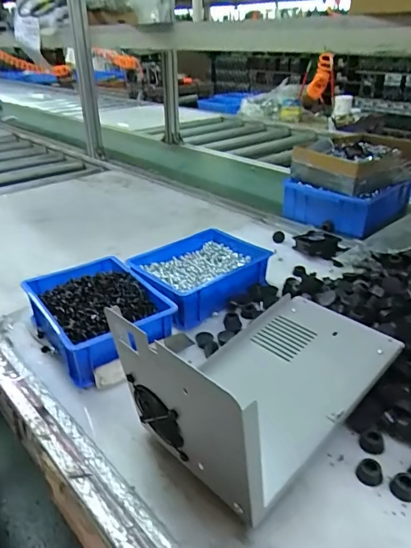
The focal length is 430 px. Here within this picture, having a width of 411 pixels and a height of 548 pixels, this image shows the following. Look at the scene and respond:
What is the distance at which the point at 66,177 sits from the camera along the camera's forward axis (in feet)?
4.33

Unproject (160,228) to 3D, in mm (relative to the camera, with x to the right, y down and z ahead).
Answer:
(-103, -104, 983)

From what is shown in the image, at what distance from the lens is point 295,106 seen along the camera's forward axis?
2.29 metres

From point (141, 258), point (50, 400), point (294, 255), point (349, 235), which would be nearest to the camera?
point (50, 400)

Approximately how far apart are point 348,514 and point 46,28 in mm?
1415

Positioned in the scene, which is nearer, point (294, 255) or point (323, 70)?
point (294, 255)

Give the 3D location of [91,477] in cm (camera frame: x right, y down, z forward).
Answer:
(-10.8, 19.2, 40.7)

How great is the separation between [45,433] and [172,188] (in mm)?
815

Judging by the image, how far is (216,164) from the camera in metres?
1.35

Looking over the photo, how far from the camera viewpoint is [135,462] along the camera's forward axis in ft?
1.41

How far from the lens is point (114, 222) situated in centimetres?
98.6

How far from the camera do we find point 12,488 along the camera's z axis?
53.74 inches

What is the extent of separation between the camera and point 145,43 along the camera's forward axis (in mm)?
1029

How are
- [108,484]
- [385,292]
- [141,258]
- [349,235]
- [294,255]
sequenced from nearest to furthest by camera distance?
[108,484]
[385,292]
[141,258]
[294,255]
[349,235]

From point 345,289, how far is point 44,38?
4.036ft

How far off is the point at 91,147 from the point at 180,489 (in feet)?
4.17

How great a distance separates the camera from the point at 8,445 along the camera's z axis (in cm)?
139.7

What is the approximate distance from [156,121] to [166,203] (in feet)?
4.93

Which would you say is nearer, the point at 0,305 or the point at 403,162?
the point at 0,305

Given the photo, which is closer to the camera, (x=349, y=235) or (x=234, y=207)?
(x=349, y=235)

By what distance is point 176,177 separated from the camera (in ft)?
4.11

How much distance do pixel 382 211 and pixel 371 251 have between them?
13.18 inches

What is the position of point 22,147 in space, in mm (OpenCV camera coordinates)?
(-718, -497, 1690)
